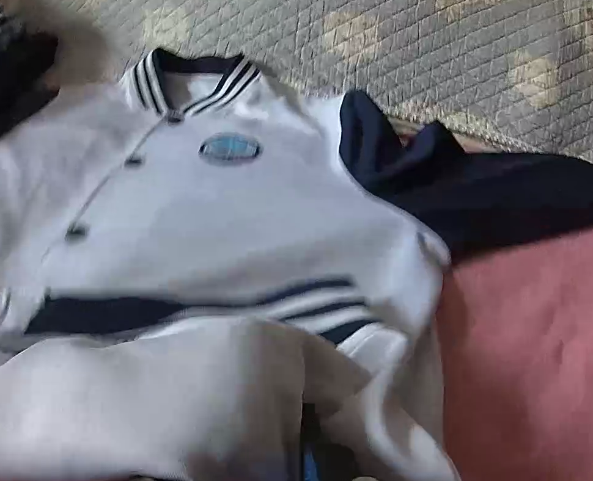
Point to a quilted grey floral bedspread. (379,16)
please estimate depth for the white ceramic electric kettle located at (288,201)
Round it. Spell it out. not in this picture
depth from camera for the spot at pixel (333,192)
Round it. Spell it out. twelve inches
